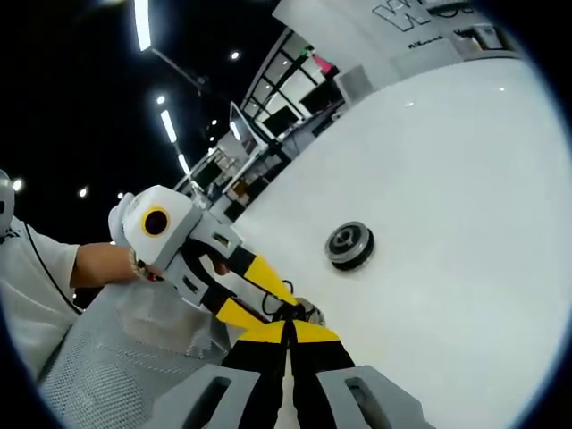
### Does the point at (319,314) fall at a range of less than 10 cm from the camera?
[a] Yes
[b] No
b

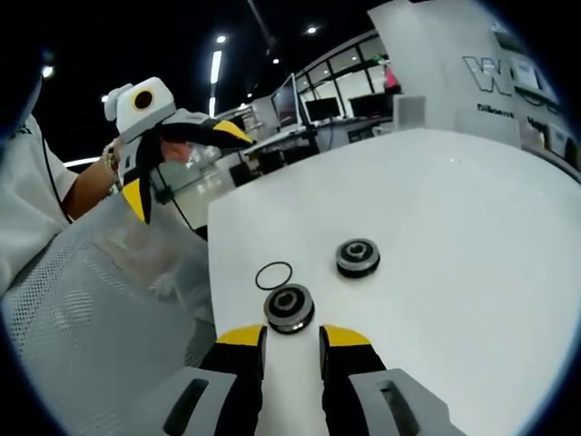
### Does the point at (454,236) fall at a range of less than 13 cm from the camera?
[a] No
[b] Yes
a

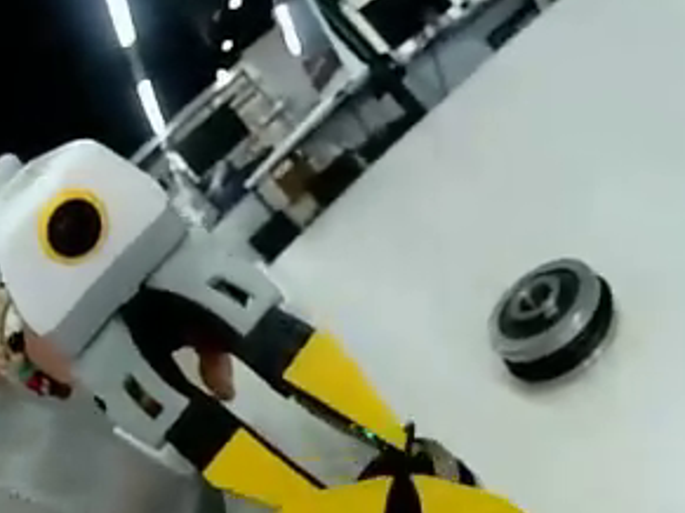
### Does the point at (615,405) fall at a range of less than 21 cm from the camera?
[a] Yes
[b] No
a

